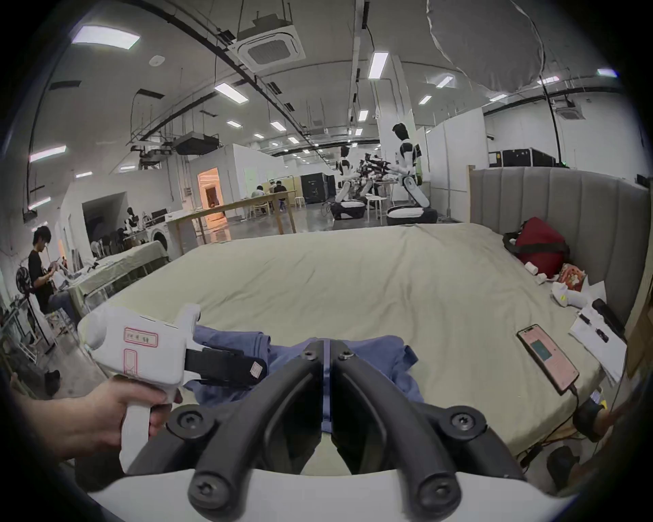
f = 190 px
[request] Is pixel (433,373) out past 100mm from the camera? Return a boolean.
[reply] True
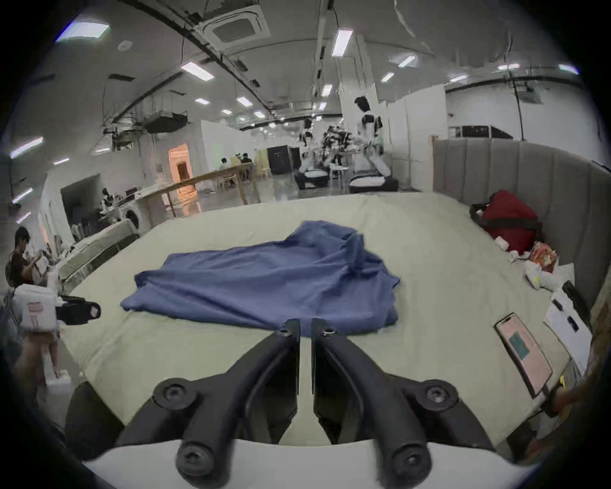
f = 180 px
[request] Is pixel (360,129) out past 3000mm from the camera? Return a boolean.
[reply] False
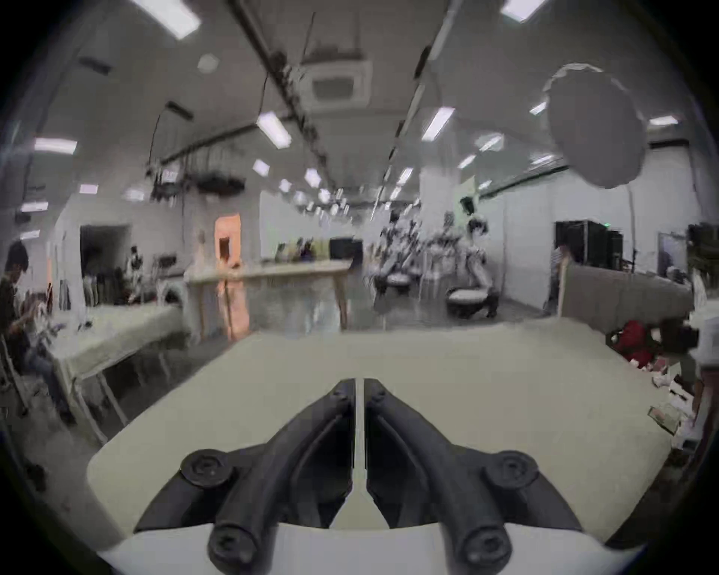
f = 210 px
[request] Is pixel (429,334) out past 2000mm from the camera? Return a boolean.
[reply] False
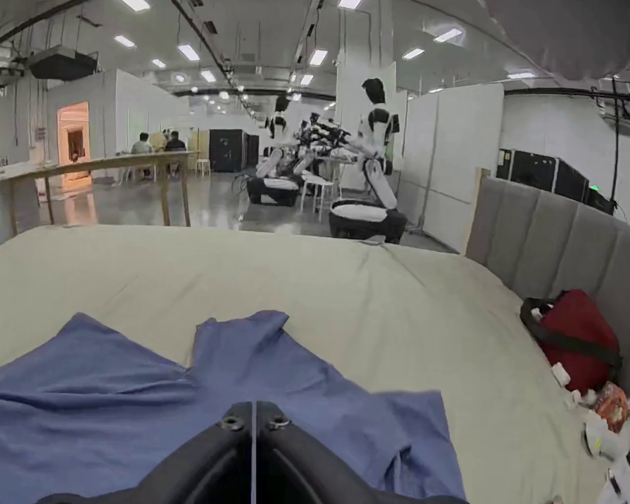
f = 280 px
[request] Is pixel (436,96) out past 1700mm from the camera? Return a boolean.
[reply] True
